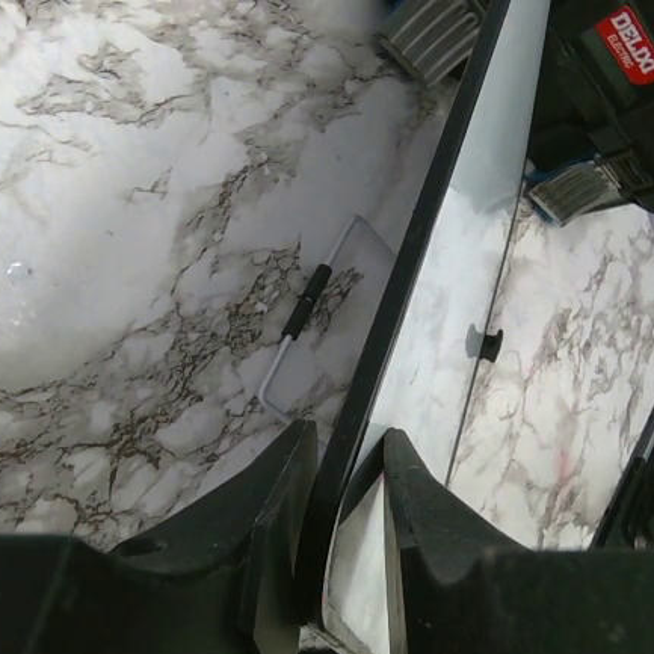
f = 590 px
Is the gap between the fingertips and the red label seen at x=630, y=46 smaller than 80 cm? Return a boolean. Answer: True
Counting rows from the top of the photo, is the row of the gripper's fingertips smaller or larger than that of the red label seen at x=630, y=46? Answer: Larger
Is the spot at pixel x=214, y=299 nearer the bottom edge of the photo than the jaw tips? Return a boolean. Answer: False
